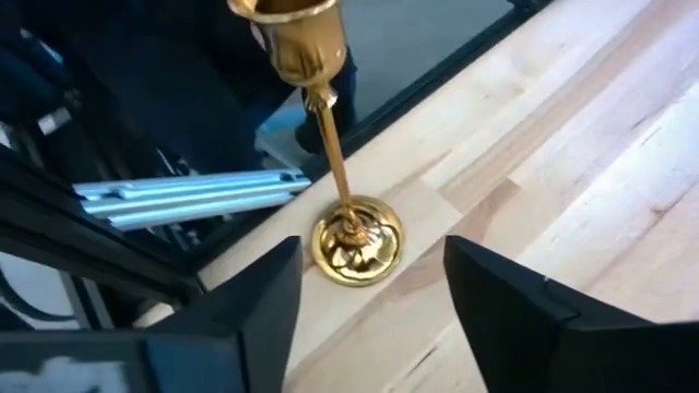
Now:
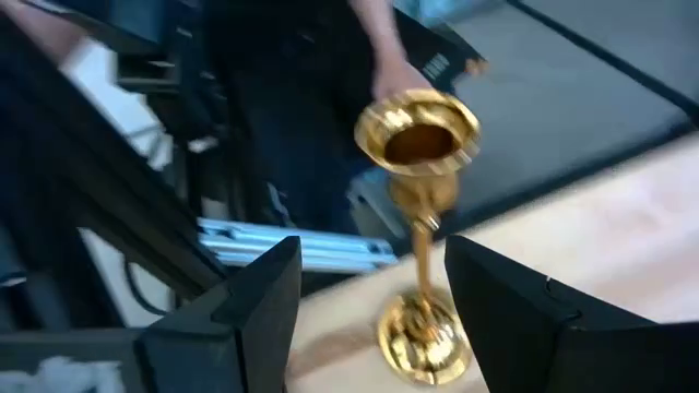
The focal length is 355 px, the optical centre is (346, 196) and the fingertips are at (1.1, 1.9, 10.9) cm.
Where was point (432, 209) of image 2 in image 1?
[326, 82]
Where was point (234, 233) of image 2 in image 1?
[123, 192]
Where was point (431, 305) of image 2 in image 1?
[356, 212]
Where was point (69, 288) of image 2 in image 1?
out of view
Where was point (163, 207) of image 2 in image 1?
[20, 183]
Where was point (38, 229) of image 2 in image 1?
out of view
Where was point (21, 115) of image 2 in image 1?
out of view
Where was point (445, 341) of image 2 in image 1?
[375, 241]
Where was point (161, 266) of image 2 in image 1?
[39, 247]
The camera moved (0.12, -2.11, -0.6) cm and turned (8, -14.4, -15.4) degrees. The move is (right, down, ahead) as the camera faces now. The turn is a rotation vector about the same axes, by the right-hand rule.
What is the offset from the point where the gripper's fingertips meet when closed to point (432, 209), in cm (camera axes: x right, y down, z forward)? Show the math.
In image 1: (326, 82)
Lens distortion: small
Without the rotation = (326, 82) rotated by (-8, 14.4, 15.4) degrees = (439, 143)
Parallax in y = 143 − 209 = -66 px
Pixels from centre = 143 − 196 = -53 px
Depth = (focal length × move down − pixels from centre × move ahead) ÷ parallax = (355 × (-2.11) − (-53) × (-0.6)) ÷ (-66) = (-749.05 − 31.8) ÷ (-66) = -780.85 ÷ (-66) = 11.8 cm
Right of the camera = (x − centre x) × depth ÷ focal length = (432 − 346) × 11.8 ÷ 355 = 2.9 cm
Down from the camera = (y − centre y) × depth ÷ focal length = (209 − 196) × 11.8 ÷ 355 = 0.4 cm
From the fingertips = (right, down, depth) − fingertips = (2.9, 0.4, 11.8) − (1.1, 1.9, 10.9) = (1.8, -1.5, 0.9) cm
Would closing now pinch that exact spot? maybe
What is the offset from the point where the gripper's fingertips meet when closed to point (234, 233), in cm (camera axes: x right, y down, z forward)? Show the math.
In image 1: (123, 192)
Lens distortion: small
Without the rotation = (123, 192) rotated by (-8, 14.4, 15.4) degrees = (234, 198)
Parallax in y = 198 − 233 = -35 px
Pixels from centre = 198 − 196 = 2 px
Depth = (focal length × move down − pixels from centre × move ahead) ÷ parallax = (355 × (-2.11) − 2 × (-0.6)) ÷ (-35) = (-749.05 − (-1.2)) ÷ (-35) = -747.85 ÷ (-35) = 21.4 cm
Right of the camera = (x − centre x) × depth ÷ focal length = (234 − 346) × 21.4 ÷ 355 = -6.8 cm
Down from the camera = (y − centre y) × depth ÷ focal length = (233 − 196) × 21.4 ÷ 355 = 2.2 cm
From the fingertips = (right, down, depth) − fingertips = (-6.8, 2.2, 21.4) − (1.1, 1.9, 10.9) = (-7.9, 0.3, 10.5) cm
Would closing now pinch that exact spot? no
